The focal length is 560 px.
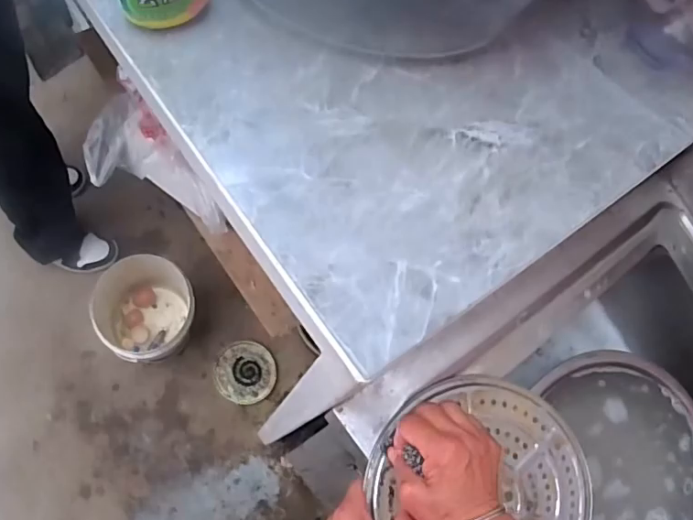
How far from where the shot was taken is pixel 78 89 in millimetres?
1429

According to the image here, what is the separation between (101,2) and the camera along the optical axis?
428mm

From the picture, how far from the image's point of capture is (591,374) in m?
0.67

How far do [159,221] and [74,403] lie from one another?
1.581ft

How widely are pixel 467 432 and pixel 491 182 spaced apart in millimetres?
199

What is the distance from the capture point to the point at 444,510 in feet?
1.28

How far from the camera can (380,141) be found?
1.377ft

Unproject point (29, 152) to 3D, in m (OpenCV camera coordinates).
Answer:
(-0.591, -0.228, 0.929)

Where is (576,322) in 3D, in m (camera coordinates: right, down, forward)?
(0.336, 0.083, 0.771)

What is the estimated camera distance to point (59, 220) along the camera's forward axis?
1.08m

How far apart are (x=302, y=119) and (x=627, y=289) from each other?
0.59 meters

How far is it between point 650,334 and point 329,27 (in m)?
0.66

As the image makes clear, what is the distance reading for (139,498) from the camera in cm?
110.8

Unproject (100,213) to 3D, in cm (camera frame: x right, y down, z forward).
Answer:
(-60.5, -13.6, 130.1)

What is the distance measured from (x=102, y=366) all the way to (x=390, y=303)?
1045 mm

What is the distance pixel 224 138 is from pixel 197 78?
2.50 inches

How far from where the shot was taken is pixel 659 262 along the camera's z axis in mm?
705

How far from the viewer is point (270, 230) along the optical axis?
1.238 ft
